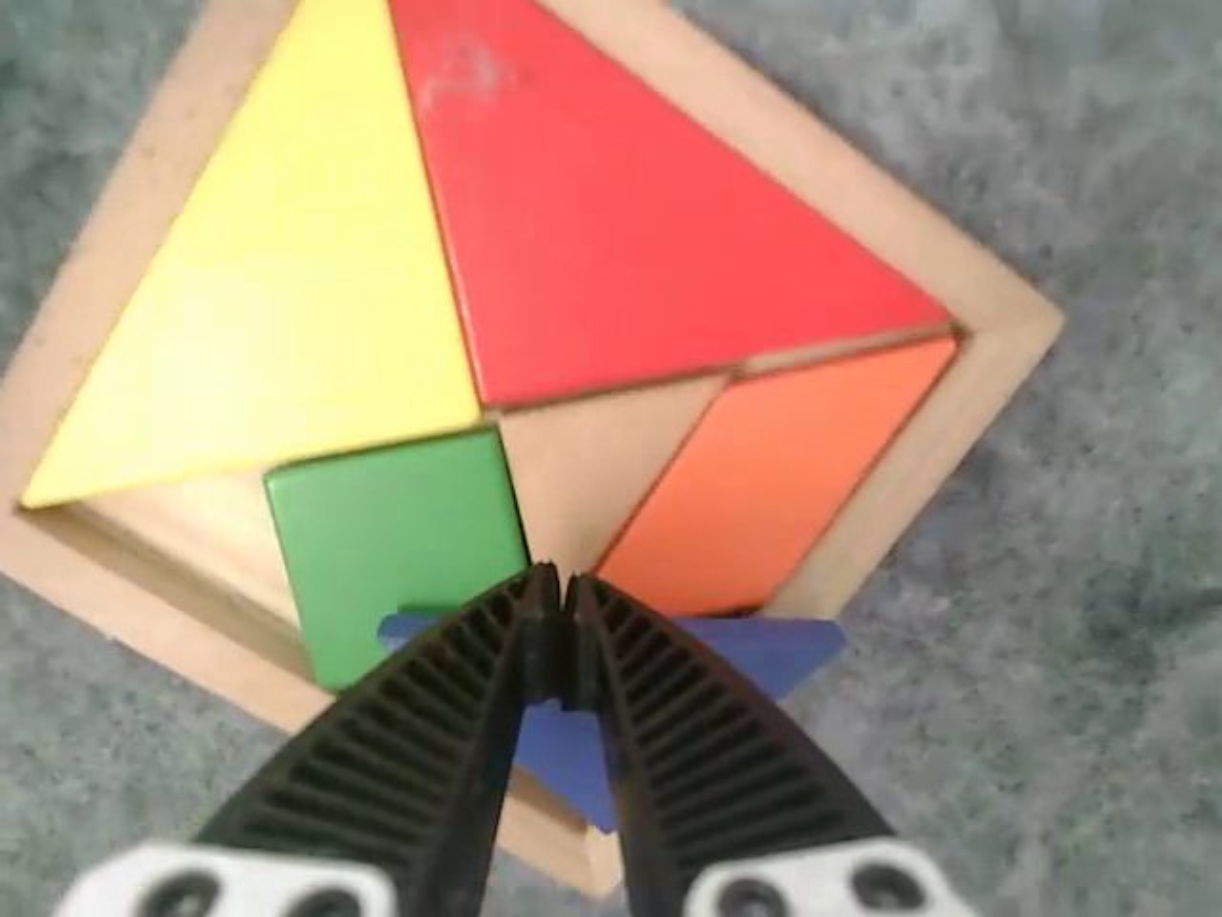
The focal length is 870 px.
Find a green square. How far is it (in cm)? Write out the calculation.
Location: (384, 530)
Opposite edges: (293, 582), (517, 526)
Size in pixels = √((517 − 293)² + (582 − 526)²) = 231 px
Actual size ≈ 3.5 cm
Depth = focal length × actual size / size in pixels = 870 × 3.5 / 231 = 13.2 cm
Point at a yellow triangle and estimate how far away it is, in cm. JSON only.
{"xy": [291, 329], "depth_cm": 12.4}
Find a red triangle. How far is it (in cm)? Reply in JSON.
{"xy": [625, 253], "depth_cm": 12.2}
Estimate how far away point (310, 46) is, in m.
0.114
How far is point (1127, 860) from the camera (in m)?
0.159
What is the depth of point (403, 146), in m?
0.117
